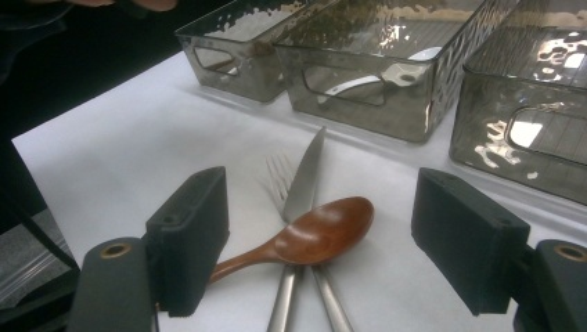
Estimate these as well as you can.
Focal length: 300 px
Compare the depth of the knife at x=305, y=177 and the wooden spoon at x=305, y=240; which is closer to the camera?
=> the wooden spoon
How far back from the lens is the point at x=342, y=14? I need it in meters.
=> ~0.382 meters
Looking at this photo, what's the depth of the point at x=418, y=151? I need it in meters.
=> ~0.249 meters
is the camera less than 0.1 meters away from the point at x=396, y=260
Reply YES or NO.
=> NO
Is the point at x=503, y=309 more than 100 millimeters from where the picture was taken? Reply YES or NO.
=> NO
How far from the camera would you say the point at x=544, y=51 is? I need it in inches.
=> ~12.2 inches
